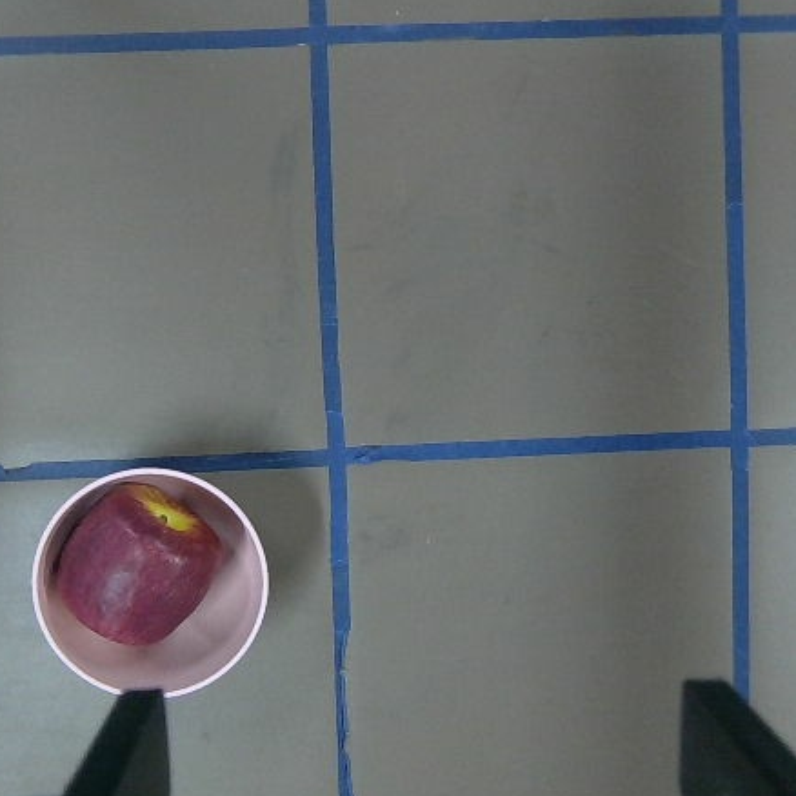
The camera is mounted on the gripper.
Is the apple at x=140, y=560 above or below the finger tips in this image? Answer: The apple at x=140, y=560 appears above the finger tips in the image.
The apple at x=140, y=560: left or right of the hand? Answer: I'm going with left.
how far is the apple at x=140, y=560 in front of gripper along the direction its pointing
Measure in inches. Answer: About 10.7 inches along the axis.
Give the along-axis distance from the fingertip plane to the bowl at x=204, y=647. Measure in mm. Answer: 304 millimeters ahead.
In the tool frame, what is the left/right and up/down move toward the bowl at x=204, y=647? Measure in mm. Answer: It's 100 millimeters to the left and 114 millimeters down in the gripper's frame.
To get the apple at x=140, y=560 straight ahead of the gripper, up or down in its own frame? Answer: Move the gripper down.
